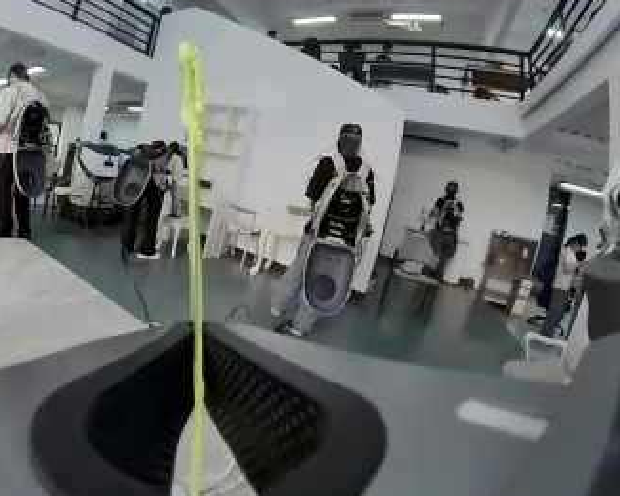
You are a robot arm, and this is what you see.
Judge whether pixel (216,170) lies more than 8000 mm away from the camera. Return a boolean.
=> false
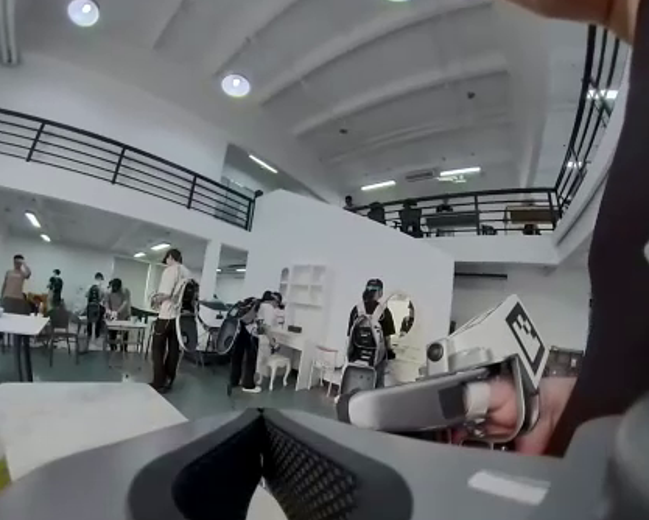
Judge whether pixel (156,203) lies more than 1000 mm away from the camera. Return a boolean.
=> true
